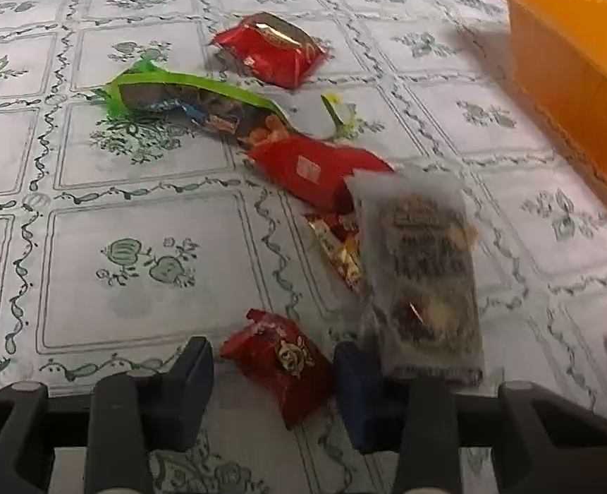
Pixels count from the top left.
Question: How far is the point at <462, 15> from where the picture was taken? A rough figure will do. Tell me briefly.
Answer: Looks like 41 centimetres.

Question: What's the z-distance of the point at <261, 432> from the camera? A rough figure will do. Tell me briefly.
Answer: Close to 16 centimetres.

Question: How distant is the point at <462, 15> from the point at <84, 36>? A rough figure will do. Tell me briefly.
Answer: Best guess: 31 centimetres.

Question: camera to the point at <474, 3> distance pls
A rough figure will do. Tell me briefly.
Answer: Maybe 44 centimetres.

Question: I'd like the distance from the camera to the point at <260, 300>. A rough figure will do. Answer in a sentence.
Answer: I'd say 19 centimetres.

Question: What's the depth of the point at <307, 246> in this frame? A rough figure will do. Tell me briefly.
Answer: Approximately 21 centimetres.

Question: i need the depth for the point at <84, 36>
A rough figure will do. Tell me briefly.
Answer: Estimated at 32 centimetres.

Question: Between the point at <307, 246> and the point at <474, 3>, what's the distance? A rough figure will do. Answer in a sentence.
Answer: It's about 36 centimetres.

